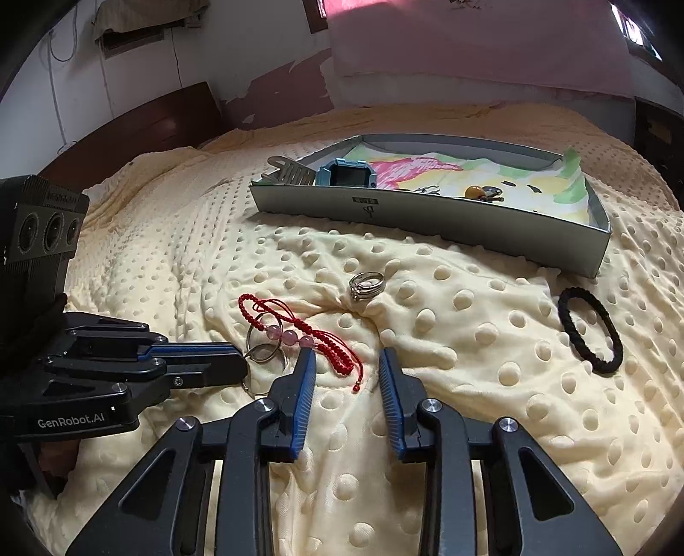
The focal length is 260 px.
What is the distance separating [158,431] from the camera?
9.7 cm

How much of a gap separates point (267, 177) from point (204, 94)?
165.6 centimetres

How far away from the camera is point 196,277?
198 mm

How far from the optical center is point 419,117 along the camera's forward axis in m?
0.805

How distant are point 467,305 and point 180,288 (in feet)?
0.758

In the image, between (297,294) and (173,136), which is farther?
(173,136)

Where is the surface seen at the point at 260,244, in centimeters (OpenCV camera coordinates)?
(-7.2, -3.8, 21.8)

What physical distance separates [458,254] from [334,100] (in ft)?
4.183

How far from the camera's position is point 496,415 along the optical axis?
7.8cm

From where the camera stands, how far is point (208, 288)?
18.1cm

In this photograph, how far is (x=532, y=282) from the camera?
0.117 metres

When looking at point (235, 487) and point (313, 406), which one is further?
point (313, 406)

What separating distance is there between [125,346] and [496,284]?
0.203 m

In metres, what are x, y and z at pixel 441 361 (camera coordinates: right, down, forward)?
(0.040, 0.030, 0.099)

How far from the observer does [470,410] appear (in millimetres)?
84

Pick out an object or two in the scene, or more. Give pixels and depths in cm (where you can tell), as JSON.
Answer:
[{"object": "grey tray", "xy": [427, 218], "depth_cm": 16.6}, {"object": "silver ring", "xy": [367, 285]}]

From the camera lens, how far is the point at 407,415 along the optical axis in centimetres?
7.3

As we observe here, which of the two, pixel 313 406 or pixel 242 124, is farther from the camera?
pixel 242 124
